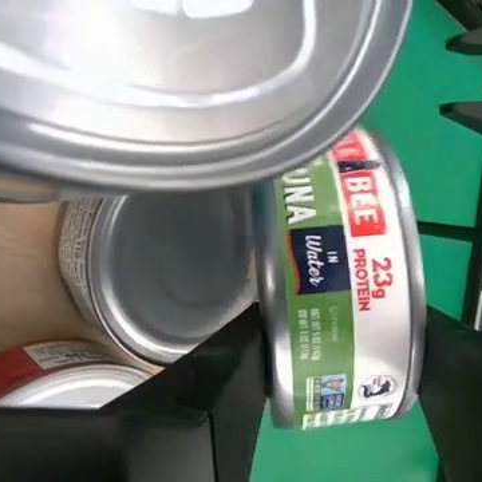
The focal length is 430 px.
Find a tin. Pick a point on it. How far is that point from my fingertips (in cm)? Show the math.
Where the fingertips would meet: at (327, 320), depth: about 11.0 cm
Tin: at (339, 248), depth: about 8.8 cm
Forward = object depth - fingertip depth = 8.8 - 11.0 = -2.2 cm
Right of the fingertips: about 0.0 cm
Down from the fingertips: about -1.8 cm
Straight-line distance = sqrt(forward^2 + right^2 + down^2) = sqrt((-2.2)^2 + 0.0^2 + (-1.8)^2) = 2.8 cm
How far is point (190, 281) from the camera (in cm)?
14.8
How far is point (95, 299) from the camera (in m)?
0.129
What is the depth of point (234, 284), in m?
0.162
